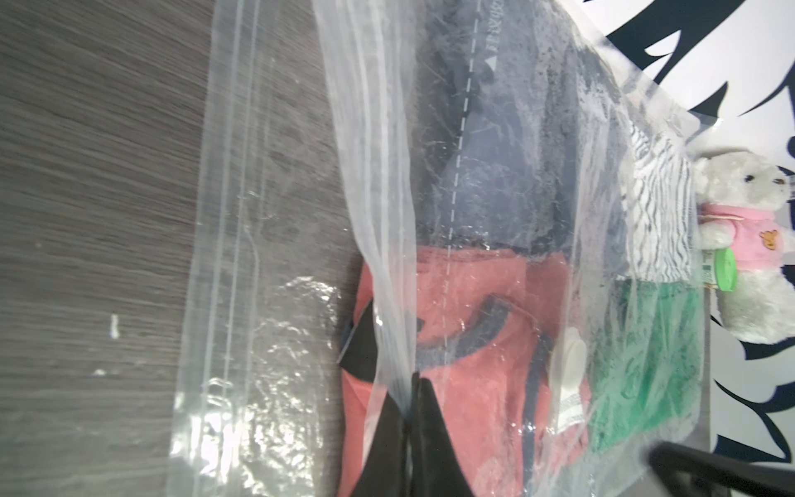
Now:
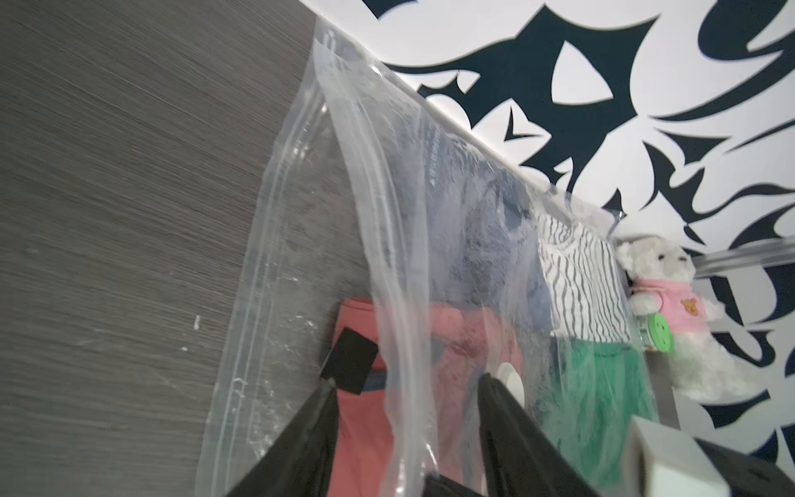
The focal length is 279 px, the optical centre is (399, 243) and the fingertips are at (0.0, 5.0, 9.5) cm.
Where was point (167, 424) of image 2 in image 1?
[96, 489]
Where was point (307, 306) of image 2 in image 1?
[314, 260]
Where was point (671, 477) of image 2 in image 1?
out of view
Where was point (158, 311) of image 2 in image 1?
[30, 318]
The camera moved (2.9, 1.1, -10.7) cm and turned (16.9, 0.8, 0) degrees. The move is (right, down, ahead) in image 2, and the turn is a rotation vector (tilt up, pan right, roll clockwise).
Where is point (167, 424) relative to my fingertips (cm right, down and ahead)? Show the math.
Same point in image 1: (96, 489)
Lens distortion: small
Corrected for the turn = (96, 489) rotated by (-16.9, -0.8, 0) degrees = (-48, 704)
Disparity in y = 704 − 424 = 280 px
Pixels from centre = 704 − 243 = 461 px
Depth = (focal length × move down − pixels from centre × move ahead) ÷ disparity = (279 × 1.1 − 461 × (-10.7)) ÷ 280 = (306.9 − (-4932.7)) ÷ 280 = 5239.6 ÷ 280 = 18.7 cm
Right of the camera ≈ -15.7 cm
Down from the camera ≈ 11.5 cm
Offset = (right, down, depth) − fingertips = (-15.7, 11.5, 18.7) − (0.0, 5.0, 9.5) = (-15.7, 6.5, 9.2) cm
Between the fingers? no
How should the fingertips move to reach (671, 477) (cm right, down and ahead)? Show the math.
Same point in image 1: out of view, so can't triangulate
Estimated depth ≈ 8.8 cm
Right of the camera ≈ 8.7 cm
Down from the camera ≈ 7.0 cm
Offset = (right, down, depth) − fingertips = (8.7, 7.0, 8.8) − (0.0, 5.0, 9.5) = (8.7, 2.0, -0.7) cm
Between the fingers? no
